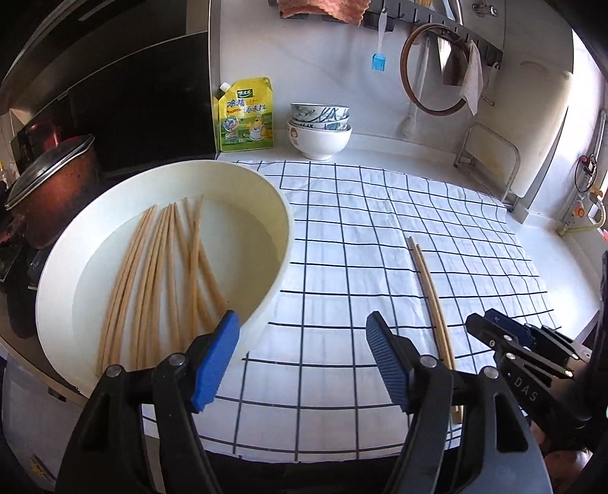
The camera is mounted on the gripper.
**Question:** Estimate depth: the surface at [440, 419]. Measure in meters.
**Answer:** 0.045 m

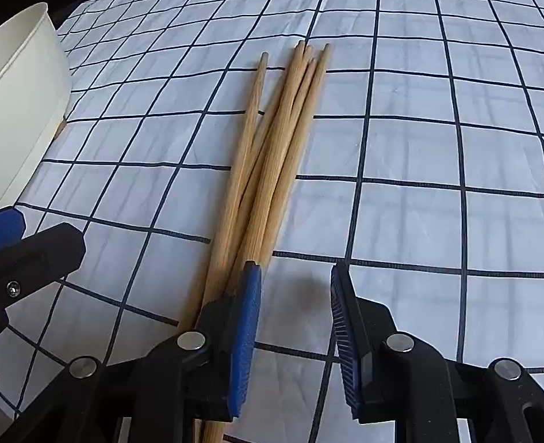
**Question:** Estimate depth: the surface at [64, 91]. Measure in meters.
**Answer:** 0.234 m

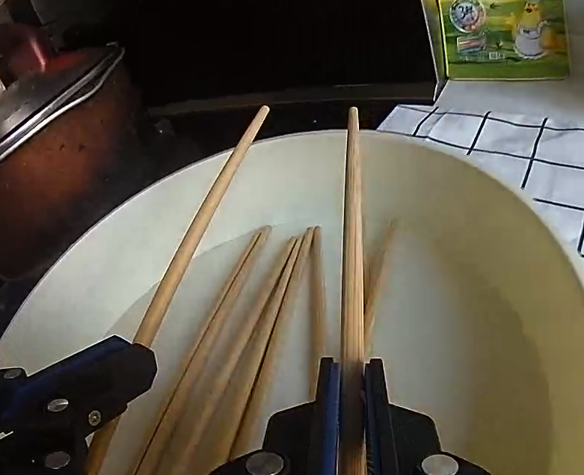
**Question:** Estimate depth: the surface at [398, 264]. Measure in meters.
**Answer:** 0.234 m

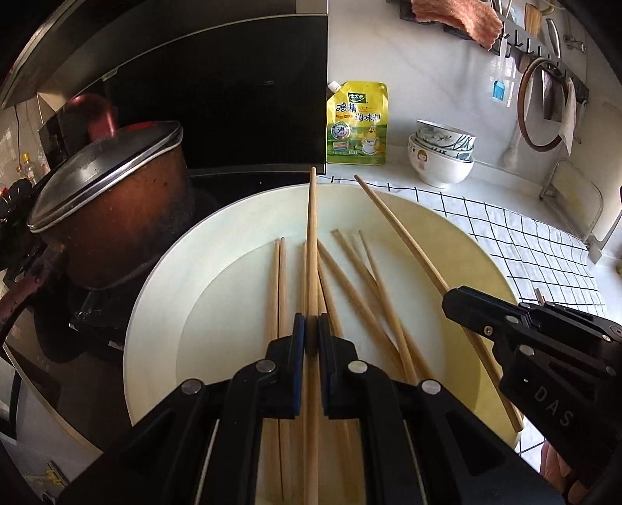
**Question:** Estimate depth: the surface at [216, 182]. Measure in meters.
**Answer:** 0.402 m

